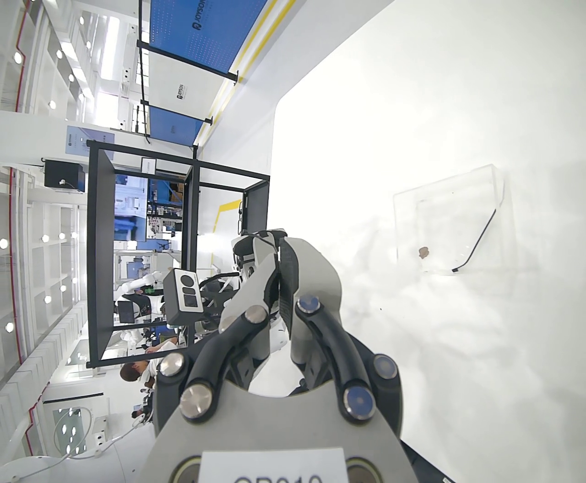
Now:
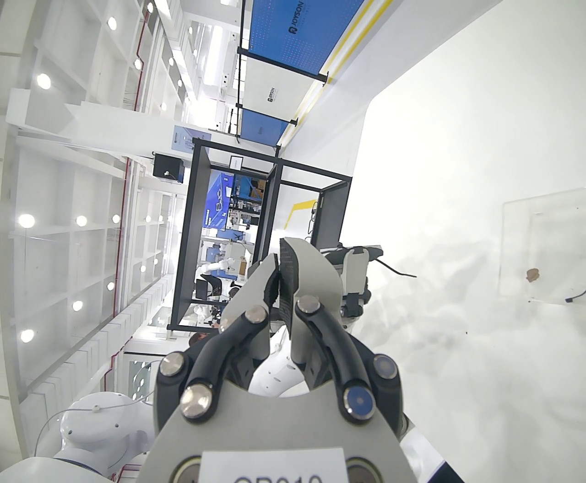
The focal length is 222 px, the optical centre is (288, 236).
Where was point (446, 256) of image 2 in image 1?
[356, 243]
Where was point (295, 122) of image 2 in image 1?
[210, 121]
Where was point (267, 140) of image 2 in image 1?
[182, 140]
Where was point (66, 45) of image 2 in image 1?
out of view
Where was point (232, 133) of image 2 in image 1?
[141, 133]
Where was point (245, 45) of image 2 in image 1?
[146, 39]
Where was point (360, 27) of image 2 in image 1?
[269, 25]
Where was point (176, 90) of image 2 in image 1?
[67, 86]
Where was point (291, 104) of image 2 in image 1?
[203, 102]
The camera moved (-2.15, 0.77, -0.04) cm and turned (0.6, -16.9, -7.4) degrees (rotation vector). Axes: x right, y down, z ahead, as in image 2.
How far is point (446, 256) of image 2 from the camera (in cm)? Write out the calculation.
Same point in image 1: (356, 243)
Lens distortion: too large to triangulate
Depth ≈ 29.9 cm
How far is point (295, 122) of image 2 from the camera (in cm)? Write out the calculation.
Same point in image 1: (210, 121)
Lens distortion: small
Without the rotation = (210, 121) rotated by (-0.6, 16.9, 7.4) degrees = (293, 125)
Parallax in y = 125 − 122 = 3 px, too small to triangulate
Depth ≈ 418.1 cm
